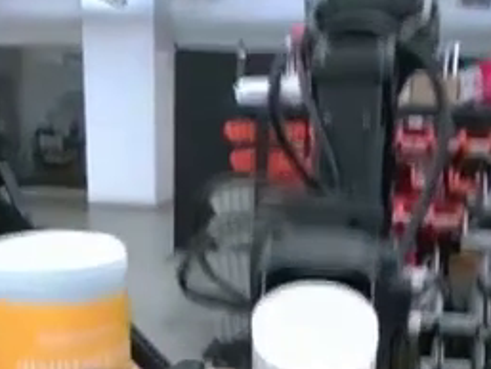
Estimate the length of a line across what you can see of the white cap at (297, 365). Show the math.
Actual size ~ 2.0 cm
Edge pixels: (253, 365), (373, 365)
Size in the image = 373 - 253 = 120 px
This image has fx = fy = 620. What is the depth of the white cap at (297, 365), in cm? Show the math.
Distance from the camera = focal length * actual size / size in the image = 620 * 2.0 / 120 = 10.3 cm
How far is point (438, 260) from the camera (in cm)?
221.5
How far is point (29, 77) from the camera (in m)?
5.091
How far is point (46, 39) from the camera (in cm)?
502.7
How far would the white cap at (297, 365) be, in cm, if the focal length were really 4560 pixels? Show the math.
Distance from the camera = focal length * actual size / size in the image = 4560 * 2.0 / 120 = 76.0 cm
